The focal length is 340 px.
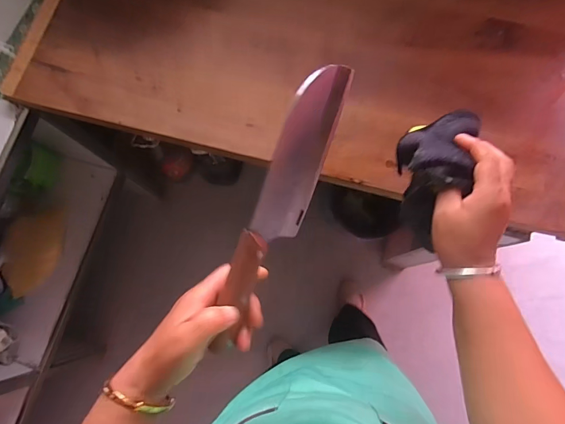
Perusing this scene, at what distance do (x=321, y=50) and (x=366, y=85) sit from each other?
0.325ft

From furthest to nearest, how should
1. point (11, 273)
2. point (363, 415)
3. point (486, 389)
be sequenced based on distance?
1. point (11, 273)
2. point (363, 415)
3. point (486, 389)

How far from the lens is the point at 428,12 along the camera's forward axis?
625 millimetres

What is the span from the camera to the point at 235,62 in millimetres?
606

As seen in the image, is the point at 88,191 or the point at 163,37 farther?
the point at 88,191

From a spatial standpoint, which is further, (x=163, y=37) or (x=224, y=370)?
(x=224, y=370)

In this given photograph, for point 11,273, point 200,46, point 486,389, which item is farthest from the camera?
point 11,273

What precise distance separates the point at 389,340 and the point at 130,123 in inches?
40.70

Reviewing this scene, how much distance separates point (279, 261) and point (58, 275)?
2.120ft

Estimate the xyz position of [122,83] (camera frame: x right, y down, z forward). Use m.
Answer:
(-0.288, -0.231, 0.610)

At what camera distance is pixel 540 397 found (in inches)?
11.36

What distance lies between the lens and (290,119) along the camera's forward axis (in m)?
0.284

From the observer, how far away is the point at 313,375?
56.9 centimetres

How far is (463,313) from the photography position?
0.333 m

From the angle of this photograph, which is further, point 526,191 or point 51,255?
point 51,255

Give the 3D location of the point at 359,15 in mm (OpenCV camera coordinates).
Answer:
(136, -348, 609)

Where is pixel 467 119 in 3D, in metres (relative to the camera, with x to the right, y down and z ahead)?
(0.203, -0.101, 0.381)

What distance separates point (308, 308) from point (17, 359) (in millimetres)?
835

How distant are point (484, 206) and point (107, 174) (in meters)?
0.947

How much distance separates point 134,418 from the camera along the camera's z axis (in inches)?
11.44

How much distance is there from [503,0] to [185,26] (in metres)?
0.573

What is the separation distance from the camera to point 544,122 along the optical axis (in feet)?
1.861

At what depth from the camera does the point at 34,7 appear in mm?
678
